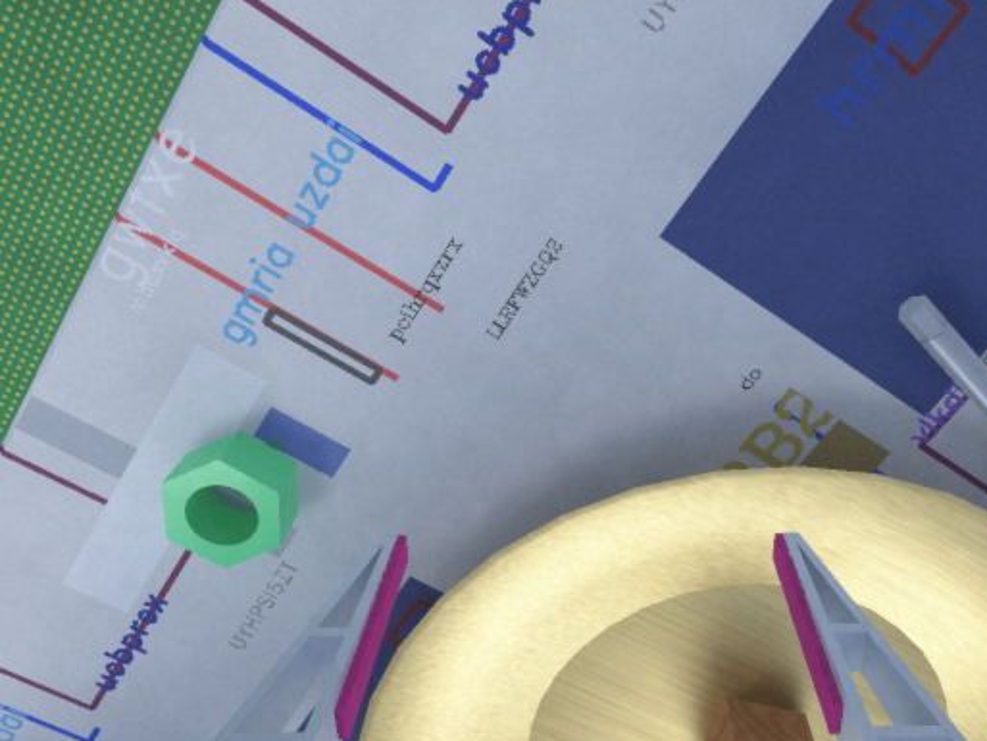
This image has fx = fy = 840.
Lining up the fingers on the plate at (703,620) means moving them 3.6 centimeters right and 10.2 centimeters down.
The nut at (222,522) lies to the gripper's left.
The end effector points straight at the spot at pixel (962,312) after shifting 10.7 centimeters right and 0.4 centimeters up.
In the left-right direction, the spot at pixel (939,589) is displaced from the claw by 11.0 centimeters right.
In this image, the spot at pixel (658,453) sits on the gripper's right.
Only counting the approach direction, the plate at (703,620) is forward of the fingertip plane by 10.1 centimeters.
From the wrist cam's viewpoint, getting the tool on the spot at pixel (939,589) means going down.
